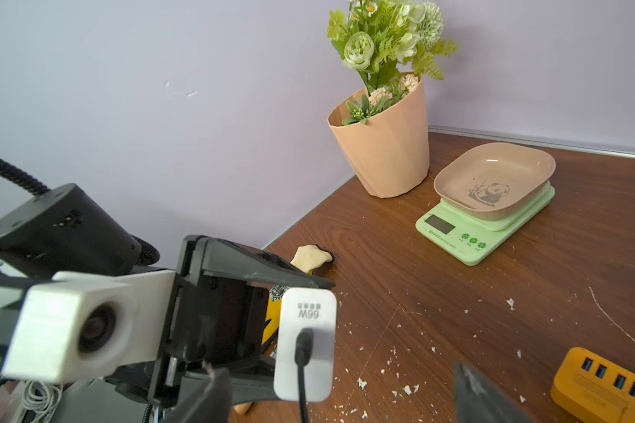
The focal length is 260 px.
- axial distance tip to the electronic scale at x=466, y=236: 12.0 inches.
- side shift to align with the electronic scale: 7.9 inches right.
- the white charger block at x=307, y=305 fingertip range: 1.9 inches.
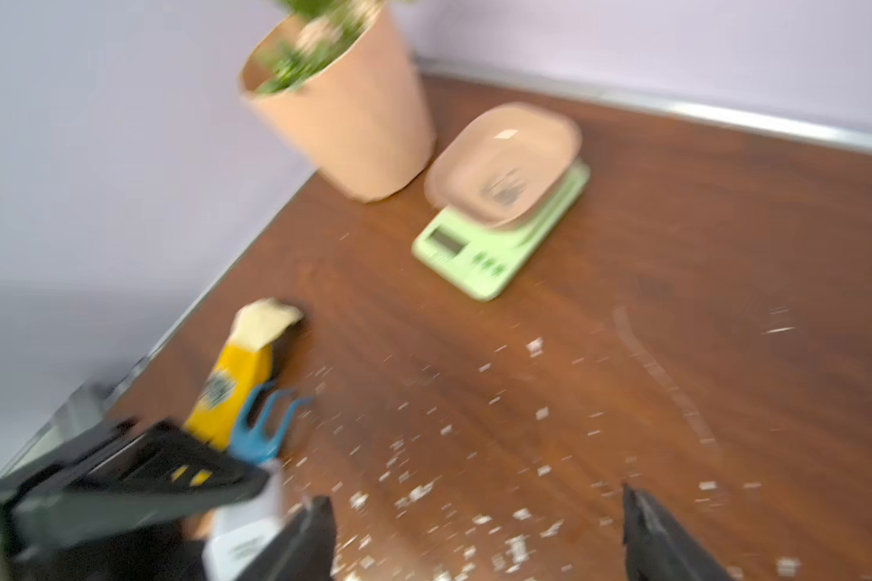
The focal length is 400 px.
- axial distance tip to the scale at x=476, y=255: 13.8 inches.
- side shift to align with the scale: 0.3 inches right.
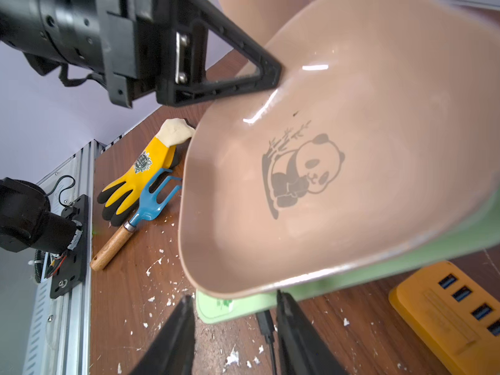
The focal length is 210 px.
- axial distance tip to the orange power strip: 1.1 inches.
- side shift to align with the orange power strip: 6.3 inches right.
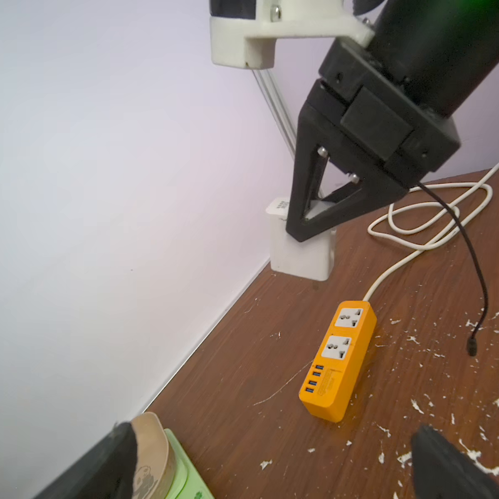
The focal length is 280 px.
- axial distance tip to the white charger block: 5.1 inches.
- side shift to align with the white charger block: 1.0 inches right.
